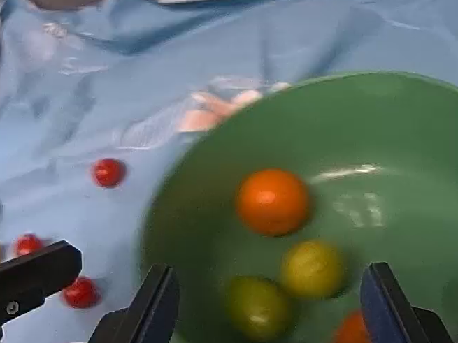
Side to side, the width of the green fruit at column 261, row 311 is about 36 mm.
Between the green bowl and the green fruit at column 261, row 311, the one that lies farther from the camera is the green bowl.
